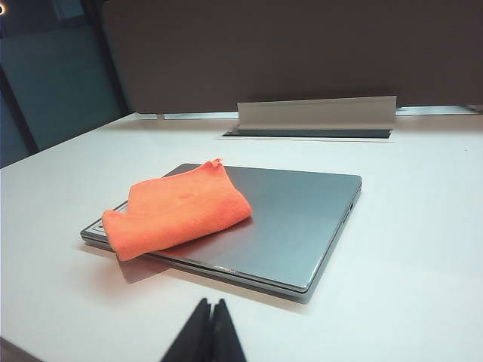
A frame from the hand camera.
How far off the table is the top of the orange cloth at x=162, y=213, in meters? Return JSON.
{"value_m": 0.060}
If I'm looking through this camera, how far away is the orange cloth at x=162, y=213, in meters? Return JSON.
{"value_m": 0.426}
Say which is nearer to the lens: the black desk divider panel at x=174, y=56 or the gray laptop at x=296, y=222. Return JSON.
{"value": "gray laptop"}
